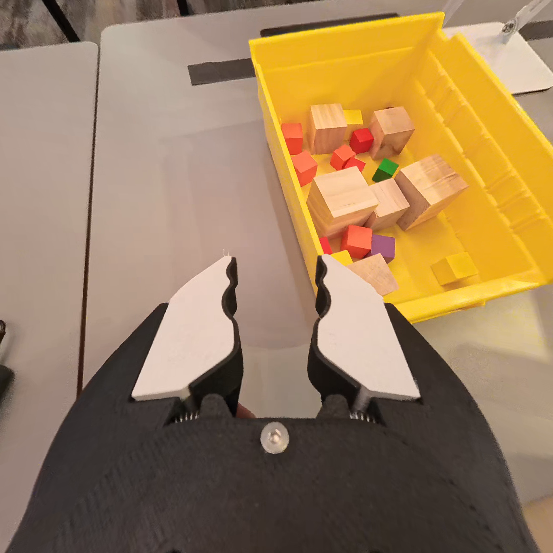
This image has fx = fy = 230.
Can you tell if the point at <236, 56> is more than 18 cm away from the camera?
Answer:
yes
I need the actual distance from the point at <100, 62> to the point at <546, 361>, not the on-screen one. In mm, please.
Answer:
722 mm
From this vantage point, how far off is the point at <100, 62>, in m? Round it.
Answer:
0.38 m
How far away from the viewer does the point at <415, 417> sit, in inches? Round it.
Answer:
2 in
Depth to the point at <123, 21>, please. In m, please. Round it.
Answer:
1.54 m
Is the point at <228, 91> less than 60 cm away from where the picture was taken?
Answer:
yes
